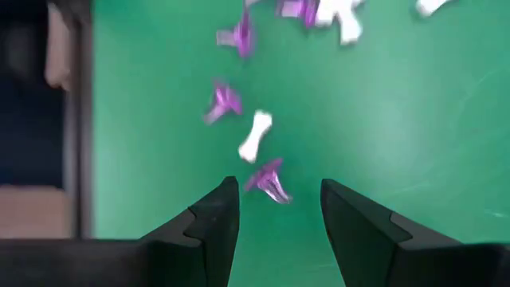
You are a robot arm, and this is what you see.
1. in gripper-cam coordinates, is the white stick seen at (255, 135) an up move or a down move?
Nudge it up.
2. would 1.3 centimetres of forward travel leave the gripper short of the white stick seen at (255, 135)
yes
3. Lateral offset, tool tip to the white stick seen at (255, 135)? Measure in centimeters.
Looks like 1 centimetre left.
